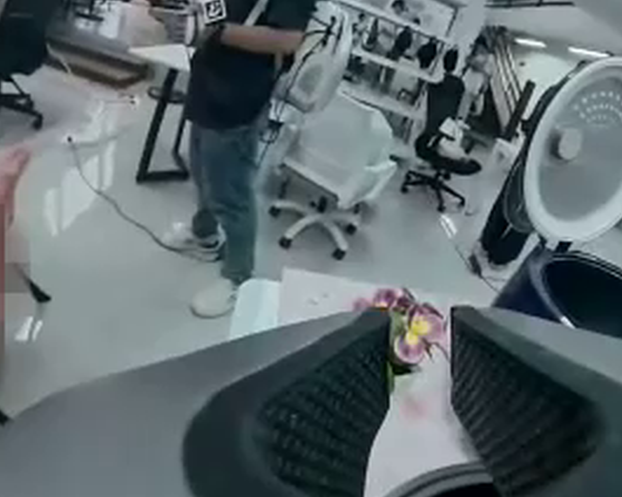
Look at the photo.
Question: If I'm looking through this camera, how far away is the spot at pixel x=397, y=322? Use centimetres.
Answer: approximately 37 cm

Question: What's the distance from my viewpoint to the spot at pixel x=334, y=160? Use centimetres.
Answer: approximately 172 cm

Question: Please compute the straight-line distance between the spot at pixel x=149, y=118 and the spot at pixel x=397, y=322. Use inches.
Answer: approximately 114 in

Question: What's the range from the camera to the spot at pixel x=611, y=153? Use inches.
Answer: approximately 15 in

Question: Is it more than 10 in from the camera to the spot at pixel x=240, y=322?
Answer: yes

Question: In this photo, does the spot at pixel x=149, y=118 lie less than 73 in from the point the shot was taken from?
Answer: no

